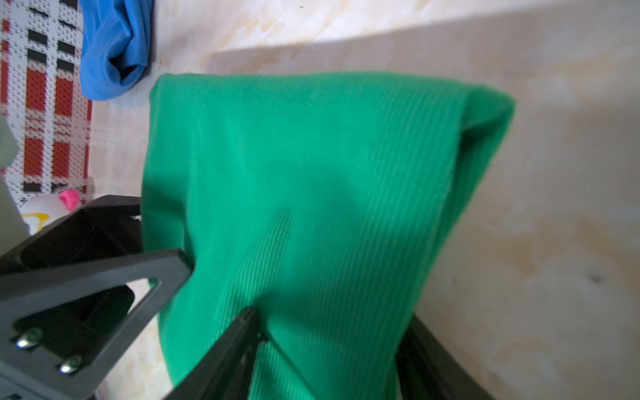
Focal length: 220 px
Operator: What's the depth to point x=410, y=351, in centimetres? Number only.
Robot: 6.7
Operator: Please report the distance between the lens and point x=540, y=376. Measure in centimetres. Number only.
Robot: 7.3
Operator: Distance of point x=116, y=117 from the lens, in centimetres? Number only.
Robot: 33.9
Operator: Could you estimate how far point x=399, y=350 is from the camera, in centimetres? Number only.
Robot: 7.1
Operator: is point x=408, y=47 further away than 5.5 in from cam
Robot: No
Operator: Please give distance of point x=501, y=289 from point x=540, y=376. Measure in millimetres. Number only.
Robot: 26
